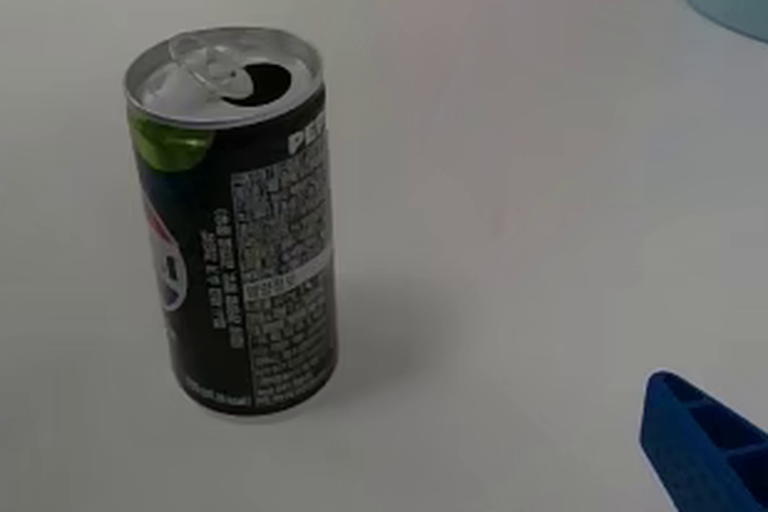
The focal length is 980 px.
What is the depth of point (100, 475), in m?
0.27
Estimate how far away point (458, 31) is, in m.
0.50
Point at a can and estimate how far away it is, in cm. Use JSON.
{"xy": [239, 222], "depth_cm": 24.9}
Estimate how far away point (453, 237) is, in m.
0.35
